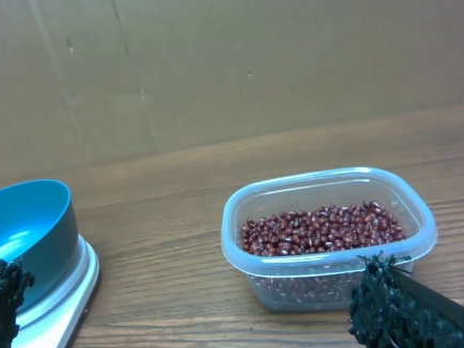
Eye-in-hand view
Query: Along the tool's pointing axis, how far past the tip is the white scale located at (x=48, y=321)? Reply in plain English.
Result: Roughly 14.8cm ahead of the tips.
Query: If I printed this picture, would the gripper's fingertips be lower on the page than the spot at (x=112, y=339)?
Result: No.
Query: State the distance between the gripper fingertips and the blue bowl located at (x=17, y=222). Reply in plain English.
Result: I estimate 37.8cm.
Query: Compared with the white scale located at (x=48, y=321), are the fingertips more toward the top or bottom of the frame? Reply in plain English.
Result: The fingertips are closer to the top edge than the white scale located at (x=48, y=321).
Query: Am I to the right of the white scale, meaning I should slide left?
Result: Yes
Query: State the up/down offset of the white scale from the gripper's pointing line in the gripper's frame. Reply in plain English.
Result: Go 19.6cm down.
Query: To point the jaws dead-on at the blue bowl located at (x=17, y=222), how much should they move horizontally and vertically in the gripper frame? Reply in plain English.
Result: Shift 21.0cm left and 17.1cm down.
